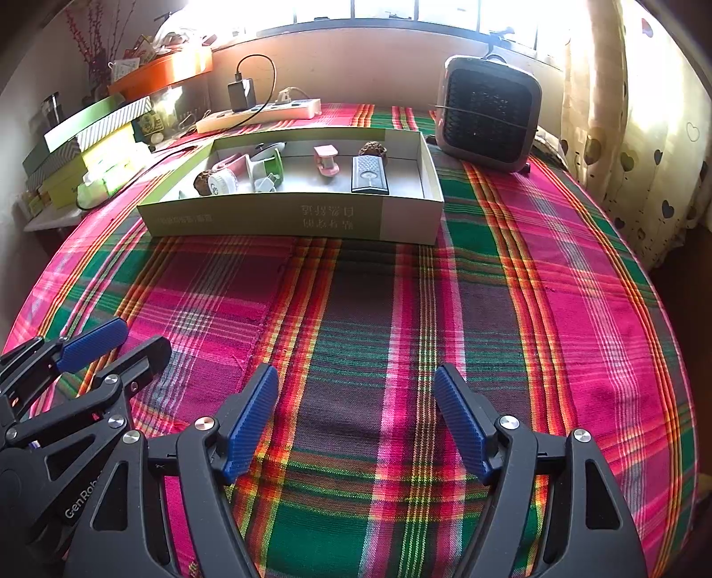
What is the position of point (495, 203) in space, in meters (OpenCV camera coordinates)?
(0.130, -0.087, 0.218)

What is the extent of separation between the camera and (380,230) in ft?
0.56

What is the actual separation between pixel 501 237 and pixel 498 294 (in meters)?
0.06

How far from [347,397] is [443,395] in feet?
0.14

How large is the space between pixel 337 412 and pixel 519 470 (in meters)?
0.08

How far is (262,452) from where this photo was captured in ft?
0.32

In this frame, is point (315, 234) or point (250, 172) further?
point (250, 172)

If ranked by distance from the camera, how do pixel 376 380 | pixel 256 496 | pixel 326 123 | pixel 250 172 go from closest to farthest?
pixel 256 496
pixel 376 380
pixel 250 172
pixel 326 123

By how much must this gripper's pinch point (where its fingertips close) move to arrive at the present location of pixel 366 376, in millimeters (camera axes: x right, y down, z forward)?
(5, -1, -6)

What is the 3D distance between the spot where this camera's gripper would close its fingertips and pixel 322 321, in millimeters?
33

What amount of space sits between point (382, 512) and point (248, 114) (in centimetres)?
56.3

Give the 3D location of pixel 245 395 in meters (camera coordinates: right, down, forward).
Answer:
(-0.037, 0.033, 0.085)

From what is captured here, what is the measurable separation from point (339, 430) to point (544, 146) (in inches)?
19.30

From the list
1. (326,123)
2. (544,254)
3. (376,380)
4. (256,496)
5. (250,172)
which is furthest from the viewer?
(326,123)

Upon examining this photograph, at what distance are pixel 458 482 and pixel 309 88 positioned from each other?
2.364 ft

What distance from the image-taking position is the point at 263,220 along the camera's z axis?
17.3 centimetres

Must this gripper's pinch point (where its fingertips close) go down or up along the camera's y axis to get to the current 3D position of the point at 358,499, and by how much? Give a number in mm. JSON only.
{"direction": "down", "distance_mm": 44}

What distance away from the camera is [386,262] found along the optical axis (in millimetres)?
168

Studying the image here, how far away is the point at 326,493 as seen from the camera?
0.09 meters

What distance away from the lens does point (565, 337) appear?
0.13 m

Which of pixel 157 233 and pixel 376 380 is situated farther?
pixel 157 233

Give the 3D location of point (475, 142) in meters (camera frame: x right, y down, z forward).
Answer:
(0.136, -0.174, 0.247)

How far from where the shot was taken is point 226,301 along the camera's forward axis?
0.15m

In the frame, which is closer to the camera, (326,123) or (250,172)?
(250,172)

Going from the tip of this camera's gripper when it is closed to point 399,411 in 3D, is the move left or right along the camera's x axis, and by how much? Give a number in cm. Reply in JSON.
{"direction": "right", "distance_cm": 1.9}

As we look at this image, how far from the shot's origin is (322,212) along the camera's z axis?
16.5cm

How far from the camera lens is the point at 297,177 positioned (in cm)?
23.8
